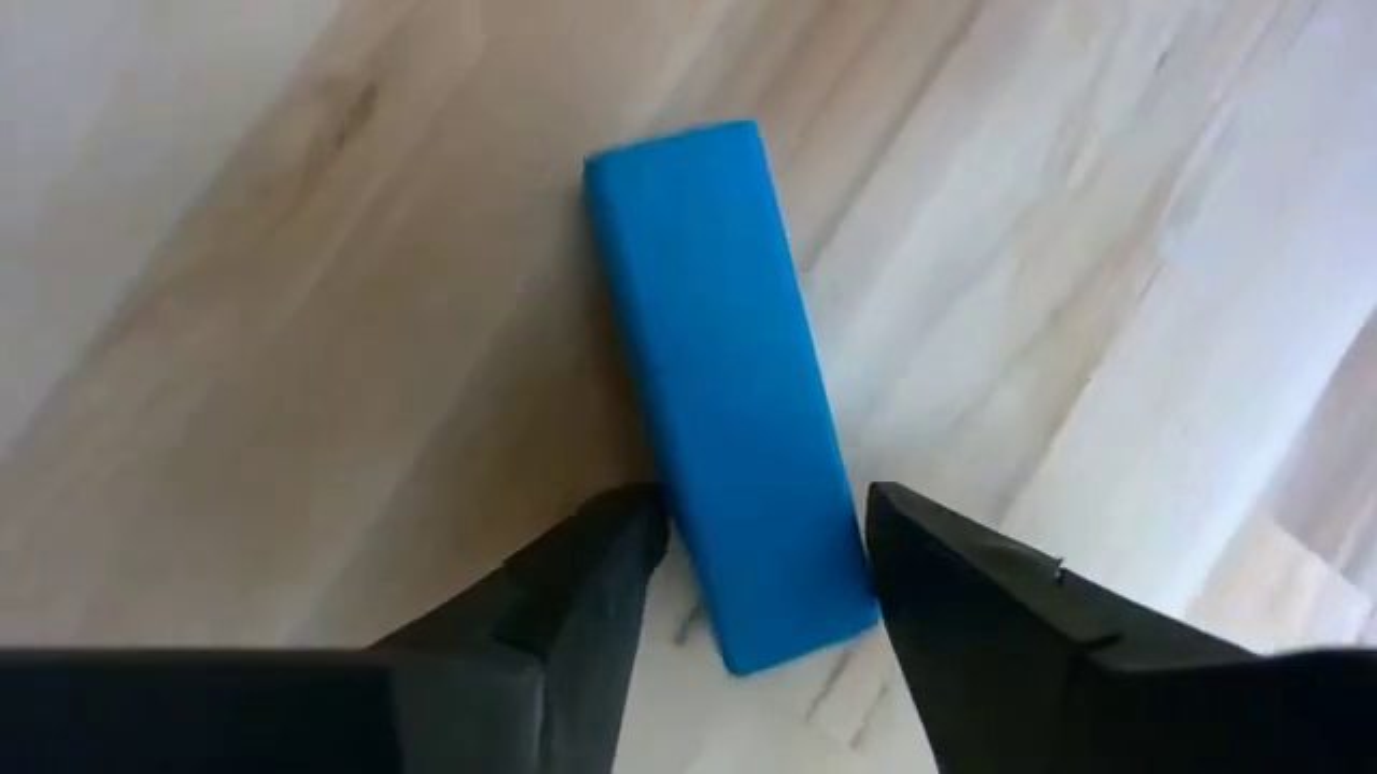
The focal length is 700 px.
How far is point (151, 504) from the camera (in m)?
0.10
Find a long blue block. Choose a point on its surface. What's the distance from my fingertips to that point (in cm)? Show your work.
Where the fingertips would meet: at (764, 512), depth: about 10.9 cm
Long blue block: at (680, 190), depth: about 9.0 cm
Forward = object depth - fingertip depth = 9.0 - 10.9 = -1.9 cm
Right of the fingertips: about -1.3 cm
Down from the fingertips: about -4.5 cm
Total distance = sqrt(forward^2 + right^2 + down^2) = sqrt((-1.9)^2 + (-1.3)^2 + (-4.5)^2) = 5.1 cm
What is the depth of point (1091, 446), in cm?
12.6
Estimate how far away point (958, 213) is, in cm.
11.9
